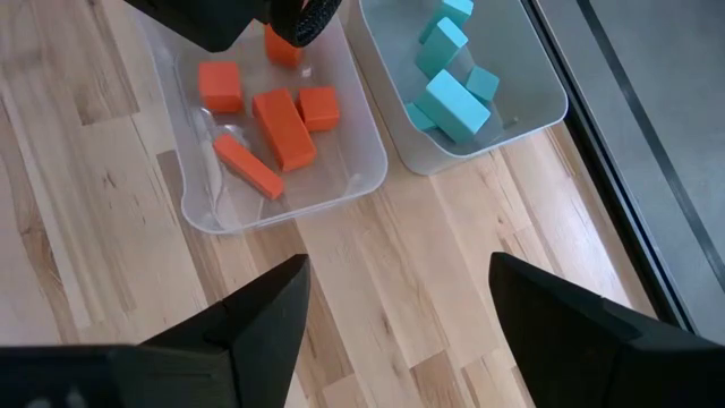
In camera coordinates, pixel column 111, row 367 has a depth of 1.4 inches.
The camera's distance to pixel column 161, row 286 comes out to 11.3 inches.
Measured from the camera, pixel column 687, row 273 sits behind pixel column 263, row 110 by 48.1 inches.
Going straight from pixel column 409, row 54 to pixel column 171, row 206 covers 10.6 inches.
Pixel column 496, row 292 is at a depth of 4.0 inches.
Relative to the camera, pixel column 409, row 54 sits at a depth of 15.0 inches.
The distance from the camera to pixel column 171, row 206 is 11.8 inches.
